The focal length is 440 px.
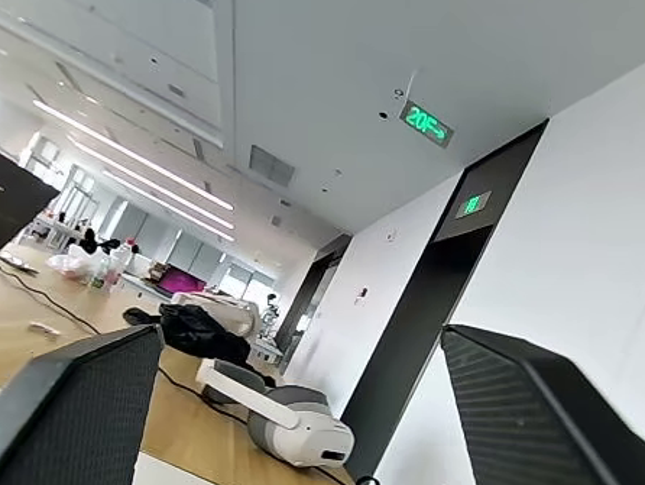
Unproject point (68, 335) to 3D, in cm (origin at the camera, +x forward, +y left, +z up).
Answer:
(72.4, 43.5, -15.8)

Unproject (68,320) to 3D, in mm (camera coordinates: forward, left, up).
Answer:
(831, 496, -152)

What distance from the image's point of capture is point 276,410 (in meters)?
0.599

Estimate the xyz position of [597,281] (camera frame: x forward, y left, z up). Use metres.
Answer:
(1.627, -0.997, -0.147)

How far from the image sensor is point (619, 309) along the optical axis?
4.798 feet

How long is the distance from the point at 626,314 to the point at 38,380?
171.0cm

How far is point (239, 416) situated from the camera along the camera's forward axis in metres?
0.732

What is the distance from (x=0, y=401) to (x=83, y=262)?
1.641 metres

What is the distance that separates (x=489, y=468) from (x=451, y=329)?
0.100 feet

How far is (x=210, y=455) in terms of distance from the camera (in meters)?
0.500

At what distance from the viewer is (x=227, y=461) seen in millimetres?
504

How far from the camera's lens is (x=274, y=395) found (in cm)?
62.9

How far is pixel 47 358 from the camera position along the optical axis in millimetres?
69

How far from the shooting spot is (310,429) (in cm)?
58.3

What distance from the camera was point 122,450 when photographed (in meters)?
0.080
